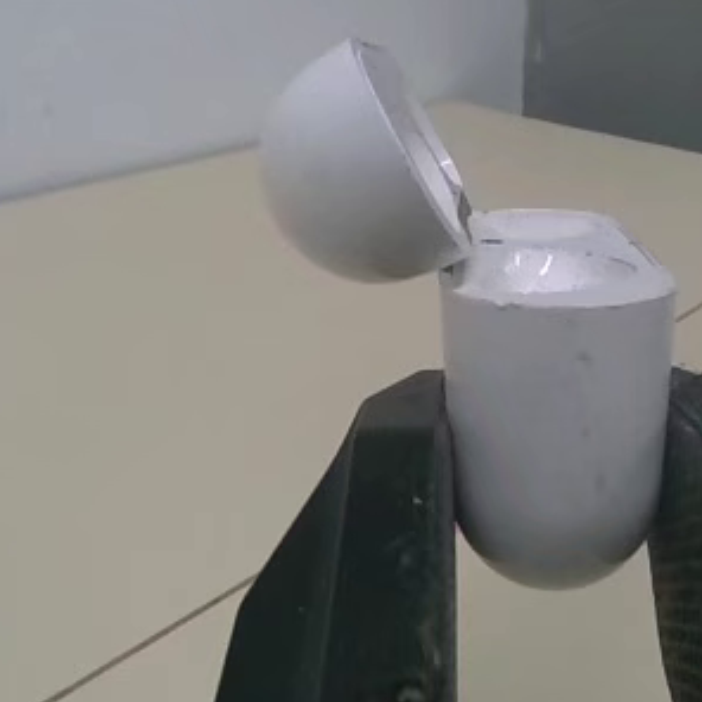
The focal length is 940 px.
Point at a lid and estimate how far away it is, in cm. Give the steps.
Pixel: (359, 174)
Edges: (300, 74), (409, 276)
Size in the image = sqrt((409 - 300)**2 + (276 - 74)**2) = 230 px
Actual size ~ 1.9 cm
Depth = focal length * actual size / size in the image = 940 * 1.9 / 230 = 7.8 cm
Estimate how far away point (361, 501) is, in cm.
7.0
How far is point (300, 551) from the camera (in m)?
0.07
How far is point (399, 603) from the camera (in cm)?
6.2
